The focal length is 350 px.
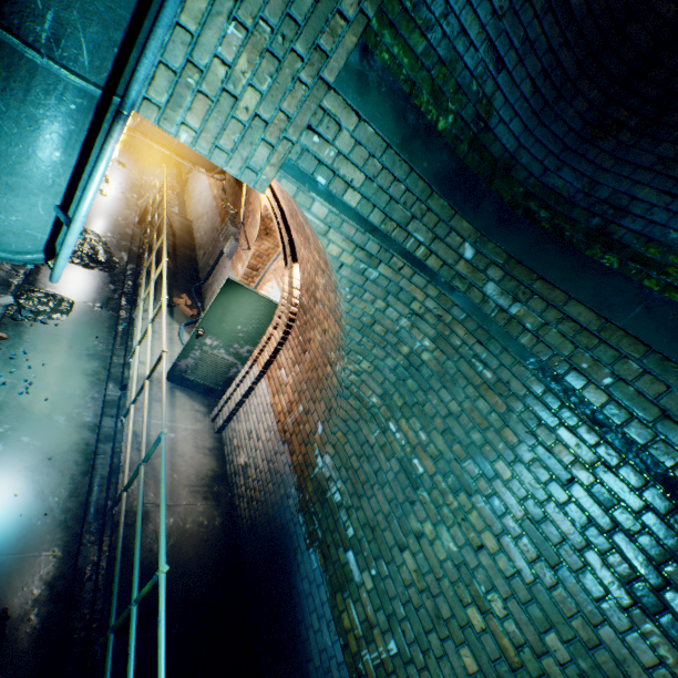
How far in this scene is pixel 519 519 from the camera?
2.30 meters

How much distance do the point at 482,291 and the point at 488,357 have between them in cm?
55

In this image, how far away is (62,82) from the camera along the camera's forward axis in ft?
3.88

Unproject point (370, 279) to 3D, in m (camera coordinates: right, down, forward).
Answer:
(0.26, -0.50, 2.97)

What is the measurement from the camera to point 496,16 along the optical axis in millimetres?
2073

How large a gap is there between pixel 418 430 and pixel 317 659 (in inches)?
84.4

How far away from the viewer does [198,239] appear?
1057cm

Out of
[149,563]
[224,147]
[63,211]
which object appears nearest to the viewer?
[63,211]

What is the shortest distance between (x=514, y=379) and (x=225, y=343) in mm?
4305

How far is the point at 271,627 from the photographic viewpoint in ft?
11.7

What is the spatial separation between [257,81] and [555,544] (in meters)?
3.06

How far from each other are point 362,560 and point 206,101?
3445mm

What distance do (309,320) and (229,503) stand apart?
272cm

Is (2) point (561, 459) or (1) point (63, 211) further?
(2) point (561, 459)

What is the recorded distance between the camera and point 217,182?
1087 cm

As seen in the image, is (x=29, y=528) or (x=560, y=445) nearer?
(x=560, y=445)

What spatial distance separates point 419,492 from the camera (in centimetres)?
286

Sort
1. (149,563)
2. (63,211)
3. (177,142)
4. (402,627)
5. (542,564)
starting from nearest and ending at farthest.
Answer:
(63,211), (542,564), (402,627), (149,563), (177,142)

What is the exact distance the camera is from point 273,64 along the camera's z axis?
1.75 metres

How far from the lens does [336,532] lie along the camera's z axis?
335 centimetres

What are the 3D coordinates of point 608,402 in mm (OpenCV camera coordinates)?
(1618, 381, 2144)

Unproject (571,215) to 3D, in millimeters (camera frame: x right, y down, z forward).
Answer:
(1711, -912, 2610)

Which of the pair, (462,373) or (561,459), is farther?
(462,373)
